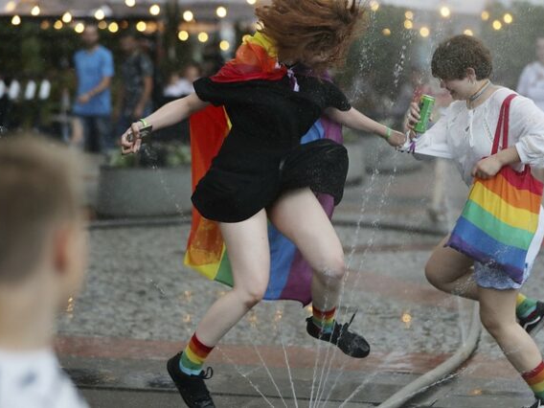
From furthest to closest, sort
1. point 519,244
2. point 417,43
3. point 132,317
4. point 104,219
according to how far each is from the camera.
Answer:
point 104,219 → point 417,43 → point 132,317 → point 519,244

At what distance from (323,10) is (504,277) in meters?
1.18

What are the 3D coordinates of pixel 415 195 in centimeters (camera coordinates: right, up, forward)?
(149, 8, 1197)

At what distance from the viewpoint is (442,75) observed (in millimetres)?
4252

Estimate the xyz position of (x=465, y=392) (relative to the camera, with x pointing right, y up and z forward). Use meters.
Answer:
(0.80, -0.78, 4.75)

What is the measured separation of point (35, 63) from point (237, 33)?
3.22 metres

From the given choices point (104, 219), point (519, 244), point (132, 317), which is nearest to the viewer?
point (519, 244)

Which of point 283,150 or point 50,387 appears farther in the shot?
point 283,150

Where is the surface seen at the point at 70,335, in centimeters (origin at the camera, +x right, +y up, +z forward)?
(-104, -68, 592)

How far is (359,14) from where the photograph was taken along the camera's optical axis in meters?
4.35

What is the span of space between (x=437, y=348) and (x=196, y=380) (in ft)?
5.67

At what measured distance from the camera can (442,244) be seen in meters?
4.40

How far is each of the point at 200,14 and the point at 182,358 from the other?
10.7m

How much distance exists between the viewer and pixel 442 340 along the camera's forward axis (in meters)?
5.78

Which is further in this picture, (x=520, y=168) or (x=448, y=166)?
(x=448, y=166)

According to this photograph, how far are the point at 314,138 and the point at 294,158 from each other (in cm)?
26

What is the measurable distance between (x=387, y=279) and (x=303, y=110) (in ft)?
11.2

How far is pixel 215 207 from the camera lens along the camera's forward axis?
421 centimetres

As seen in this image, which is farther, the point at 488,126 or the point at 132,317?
the point at 132,317

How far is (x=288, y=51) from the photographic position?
4218 millimetres

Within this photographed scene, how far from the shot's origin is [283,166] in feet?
13.9

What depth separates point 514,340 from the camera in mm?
4203

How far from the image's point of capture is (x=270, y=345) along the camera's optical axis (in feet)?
18.7
